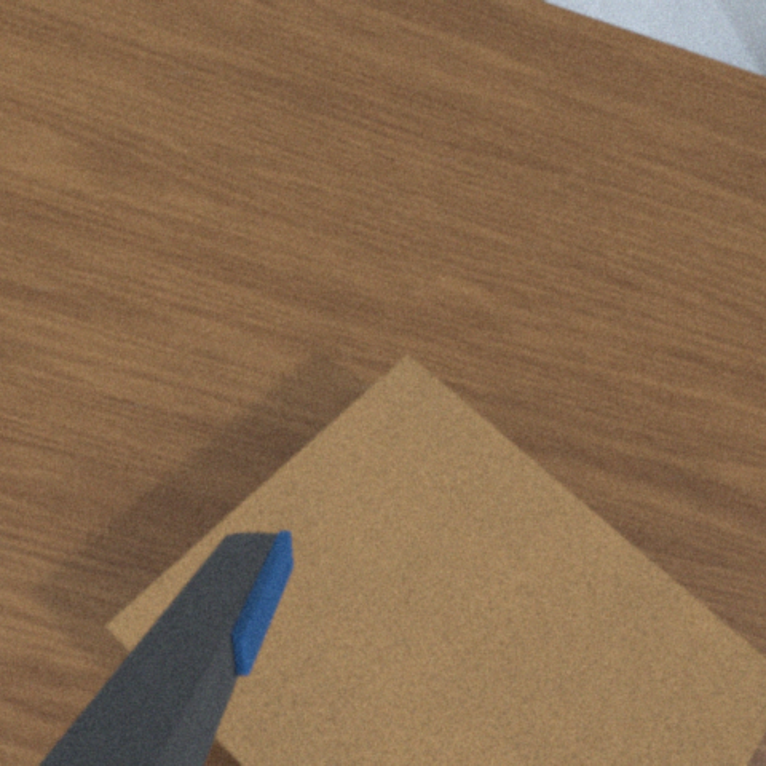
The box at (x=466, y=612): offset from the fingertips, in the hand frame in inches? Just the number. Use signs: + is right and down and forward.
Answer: [-0.7, 5.6, 6.6]
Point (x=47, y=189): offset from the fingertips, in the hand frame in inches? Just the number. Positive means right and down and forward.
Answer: [-9.9, -0.1, 13.4]
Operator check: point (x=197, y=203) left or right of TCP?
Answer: left
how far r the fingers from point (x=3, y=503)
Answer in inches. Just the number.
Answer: 12.9
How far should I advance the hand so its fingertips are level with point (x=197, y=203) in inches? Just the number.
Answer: 13.9
